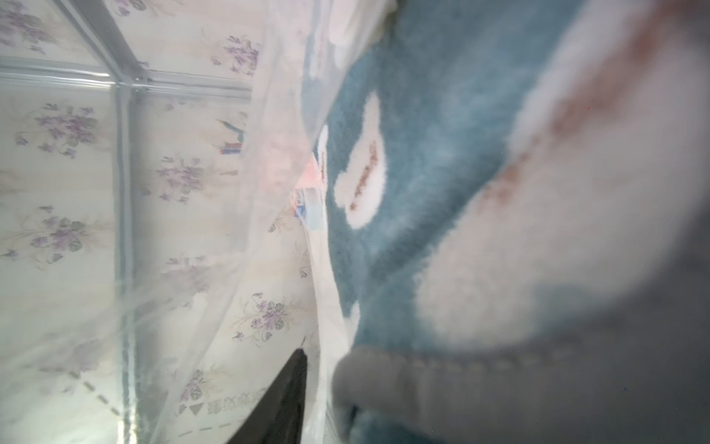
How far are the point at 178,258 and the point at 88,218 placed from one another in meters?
0.18

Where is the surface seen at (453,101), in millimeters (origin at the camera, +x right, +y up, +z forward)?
(25, 28, 64)

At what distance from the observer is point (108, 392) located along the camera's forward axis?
0.50 meters

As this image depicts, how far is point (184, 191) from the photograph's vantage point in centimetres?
59.0

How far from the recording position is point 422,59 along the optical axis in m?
0.07

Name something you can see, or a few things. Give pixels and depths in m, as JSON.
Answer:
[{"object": "blanket", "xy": [441, 154], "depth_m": 0.069}]

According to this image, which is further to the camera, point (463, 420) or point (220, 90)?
point (220, 90)

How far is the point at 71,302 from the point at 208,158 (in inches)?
14.95

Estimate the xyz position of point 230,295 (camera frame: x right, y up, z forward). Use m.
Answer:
(-0.301, -0.165, 0.592)

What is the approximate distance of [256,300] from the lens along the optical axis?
2.004 feet

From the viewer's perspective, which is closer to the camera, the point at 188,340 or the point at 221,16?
the point at 221,16

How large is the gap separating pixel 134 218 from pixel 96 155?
15.3 centimetres

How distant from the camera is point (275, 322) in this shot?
618 millimetres

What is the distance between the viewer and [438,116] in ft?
0.23

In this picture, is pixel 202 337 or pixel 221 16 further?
pixel 202 337

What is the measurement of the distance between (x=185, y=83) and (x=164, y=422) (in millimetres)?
706

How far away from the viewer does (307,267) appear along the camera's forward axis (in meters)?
0.66

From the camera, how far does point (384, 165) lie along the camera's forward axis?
10.6cm
